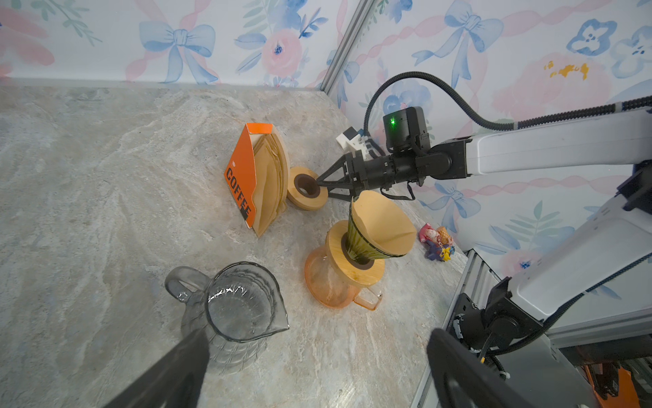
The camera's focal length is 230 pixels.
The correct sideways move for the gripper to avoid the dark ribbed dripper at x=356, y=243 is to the left.
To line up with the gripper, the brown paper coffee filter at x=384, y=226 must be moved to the left in this image.
